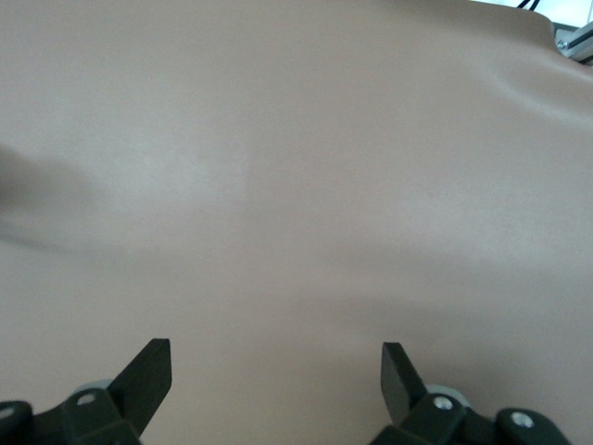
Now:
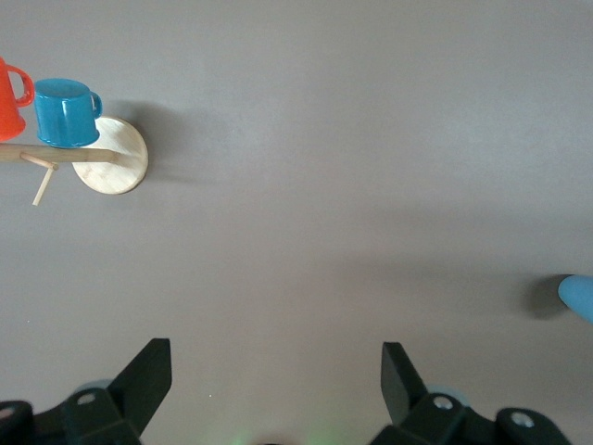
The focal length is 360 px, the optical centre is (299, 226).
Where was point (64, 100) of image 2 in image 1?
out of view
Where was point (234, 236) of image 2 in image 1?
[80, 322]
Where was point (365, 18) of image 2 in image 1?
[269, 83]
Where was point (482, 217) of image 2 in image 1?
[389, 334]
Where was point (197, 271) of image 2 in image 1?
[25, 360]
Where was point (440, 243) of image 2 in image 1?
[337, 361]
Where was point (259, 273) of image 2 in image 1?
[106, 373]
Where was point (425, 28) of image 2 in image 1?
[338, 105]
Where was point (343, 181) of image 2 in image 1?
[223, 270]
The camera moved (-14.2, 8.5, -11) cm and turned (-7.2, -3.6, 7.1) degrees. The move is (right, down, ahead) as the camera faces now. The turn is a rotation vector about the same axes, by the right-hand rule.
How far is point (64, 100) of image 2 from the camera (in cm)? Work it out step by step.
Match in image 1: out of view, so can't triangulate
Depth by eye ≈ 44.5 cm
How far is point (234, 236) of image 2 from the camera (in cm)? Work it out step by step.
Match in image 1: (80, 322)
Lens distortion: small
Without the rotation = (80, 322) rotated by (7.2, 3.6, -7.1) degrees = (125, 296)
Shift in x = 125 - 234 = -109 px
Pixels from centre = 125 - 299 = -174 px
Depth = (focal length × move right - pixels from centre × move ahead) / shift = (360 × (-14.2) - (-174) × (-11)) / (-109) = (-5112 - 1914) / (-109) = -7026 / (-109) = 64.5 cm
